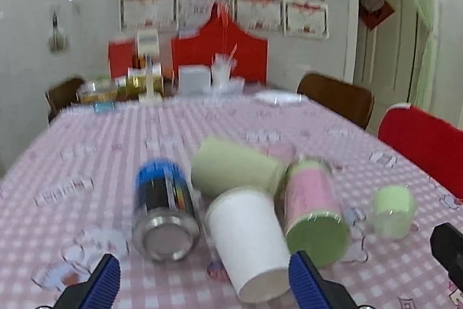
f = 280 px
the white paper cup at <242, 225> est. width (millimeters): 60
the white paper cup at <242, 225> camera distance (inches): 9.6
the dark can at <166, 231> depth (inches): 10.0
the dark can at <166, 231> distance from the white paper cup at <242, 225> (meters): 0.069
